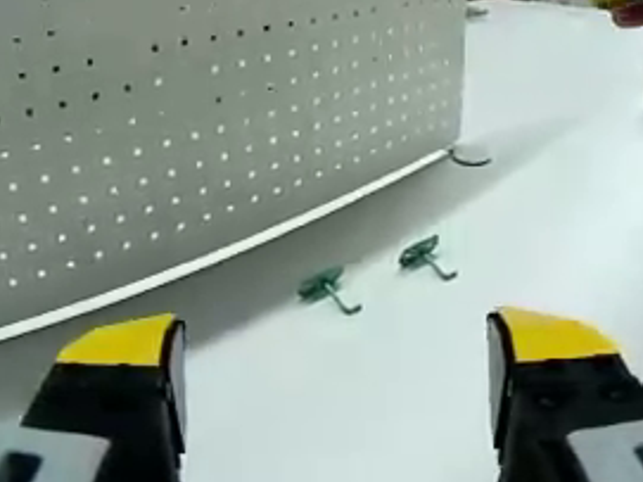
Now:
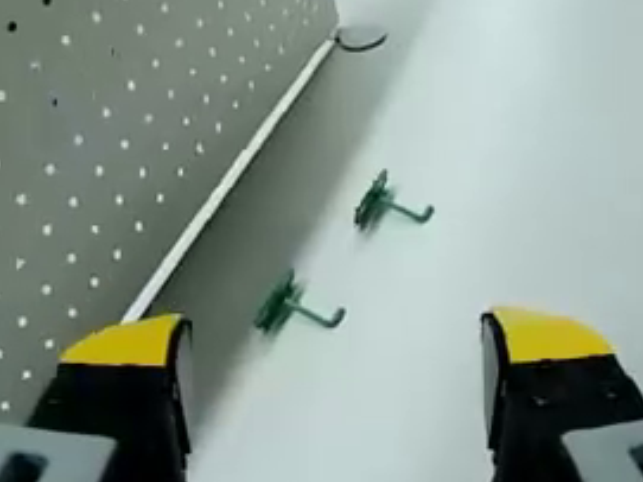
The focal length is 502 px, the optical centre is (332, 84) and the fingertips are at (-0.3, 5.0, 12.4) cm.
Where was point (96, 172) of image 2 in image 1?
[222, 156]
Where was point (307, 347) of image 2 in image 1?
[326, 318]
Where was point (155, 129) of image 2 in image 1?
[273, 150]
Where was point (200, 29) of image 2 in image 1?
[335, 100]
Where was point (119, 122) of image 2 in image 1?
[252, 133]
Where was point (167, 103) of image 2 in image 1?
[289, 138]
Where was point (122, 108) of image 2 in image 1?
[258, 124]
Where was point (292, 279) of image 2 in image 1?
[339, 274]
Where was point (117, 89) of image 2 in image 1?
[261, 111]
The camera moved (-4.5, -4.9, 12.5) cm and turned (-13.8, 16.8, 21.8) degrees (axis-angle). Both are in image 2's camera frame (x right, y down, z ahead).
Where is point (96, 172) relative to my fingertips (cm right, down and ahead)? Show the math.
Match in image 1: (222, 156)
Lens distortion: too large to triangulate
Depth by eye ≈ 27.5 cm
Right of the camera ≈ -14.2 cm
Down from the camera ≈ 5.3 cm
From the fingertips = (right, down, depth) - fingertips = (-14.2, 5.3, 27.5) - (-0.3, 5.0, 12.4) = (-13.9, 0.3, 15.1) cm
Between the fingers? no
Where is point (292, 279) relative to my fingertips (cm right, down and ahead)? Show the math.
Match in image 1: (339, 274)
Lens distortion: small
Without the rotation = (339, 274) rotated by (13.8, -16.8, -21.8) degrees = (242, 161)
Parallax in y = 161 - 279 = -118 px
Pixels from centre = 161 - 84 = 77 px
Depth = (focal length × move down - pixels from centre × move ahead) / parallax = (502 × (-4.9) - 77 × 12.5) / (-118) = (-2459.8 - 962.5) / (-118) = -3422.3 / (-118) = 29.0 cm
Right of the camera ≈ -2.5 cm
Down from the camera ≈ 11.9 cm
From the fingertips = (right, down, depth) - fingertips = (-2.5, 11.9, 29.0) - (-0.3, 5.0, 12.4) = (-2.2, 6.9, 16.6) cm
Between the fingers? no
